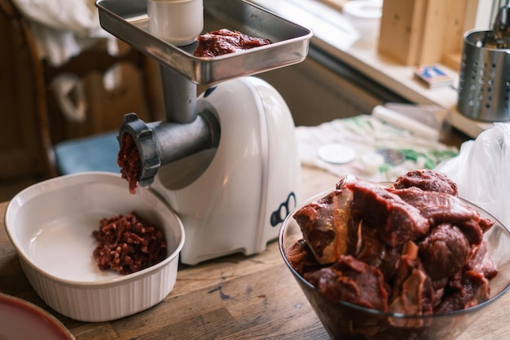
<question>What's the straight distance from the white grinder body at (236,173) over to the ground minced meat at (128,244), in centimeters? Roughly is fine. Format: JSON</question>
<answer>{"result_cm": 16}</answer>
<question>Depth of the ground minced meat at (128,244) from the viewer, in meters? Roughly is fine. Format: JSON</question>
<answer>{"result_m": 1.24}</answer>
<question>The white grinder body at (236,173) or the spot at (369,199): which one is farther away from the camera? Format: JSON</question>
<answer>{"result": "white grinder body at (236,173)"}</answer>
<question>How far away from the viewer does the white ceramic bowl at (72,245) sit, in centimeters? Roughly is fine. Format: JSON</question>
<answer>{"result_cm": 127}</answer>
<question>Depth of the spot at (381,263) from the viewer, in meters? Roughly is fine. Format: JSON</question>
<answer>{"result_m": 1.03}</answer>
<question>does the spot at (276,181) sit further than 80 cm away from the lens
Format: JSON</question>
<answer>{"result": true}</answer>
